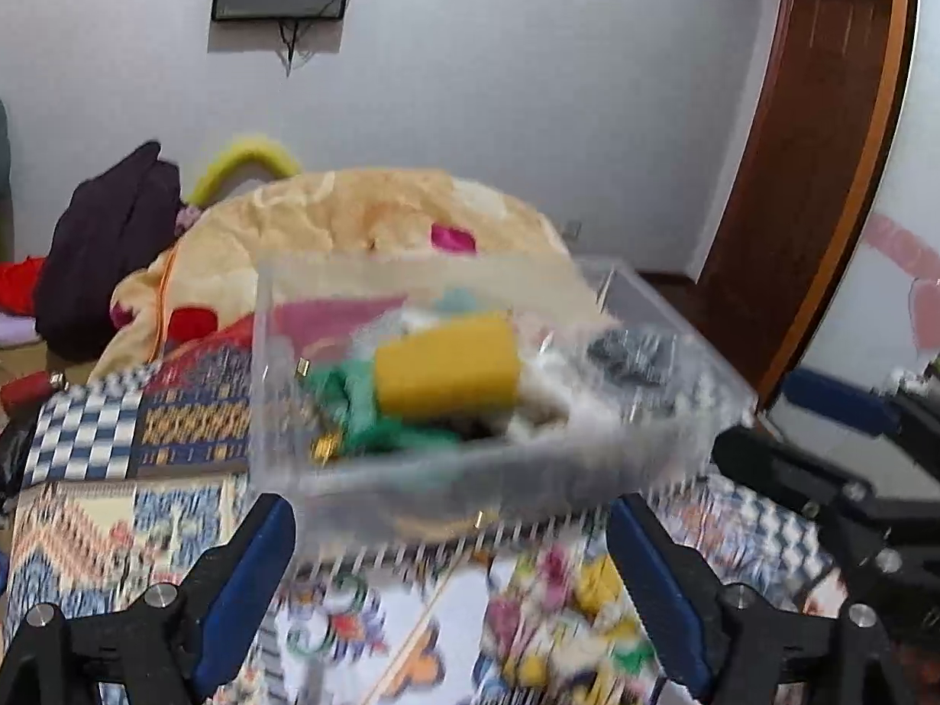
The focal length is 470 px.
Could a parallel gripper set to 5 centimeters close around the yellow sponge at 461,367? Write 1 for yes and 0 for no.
1
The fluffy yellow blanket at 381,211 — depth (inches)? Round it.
29 inches
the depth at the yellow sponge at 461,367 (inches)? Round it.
8 inches
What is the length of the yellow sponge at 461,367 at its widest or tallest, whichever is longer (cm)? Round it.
6 centimeters
